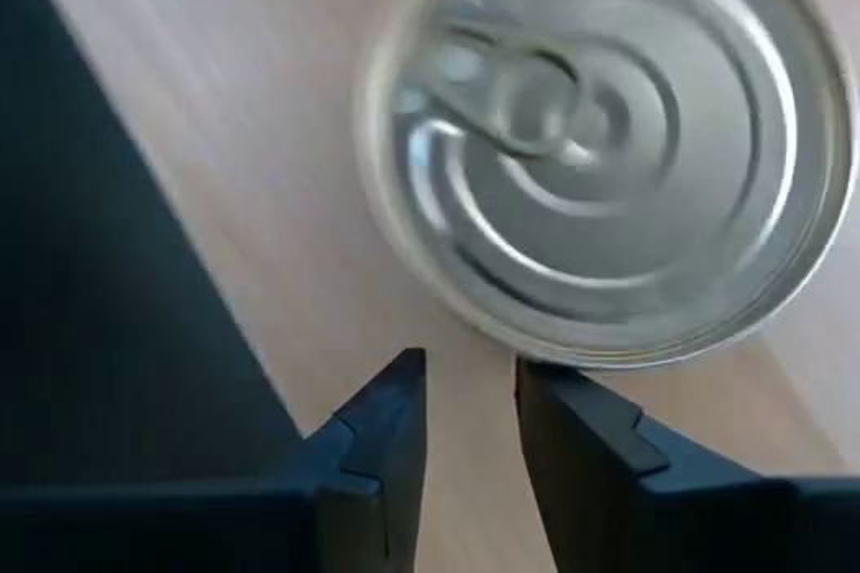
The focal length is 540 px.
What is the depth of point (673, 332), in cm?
9.0
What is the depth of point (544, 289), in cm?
9.2
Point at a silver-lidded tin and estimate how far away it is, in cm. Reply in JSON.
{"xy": [609, 123], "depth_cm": 9.6}
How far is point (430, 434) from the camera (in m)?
0.131
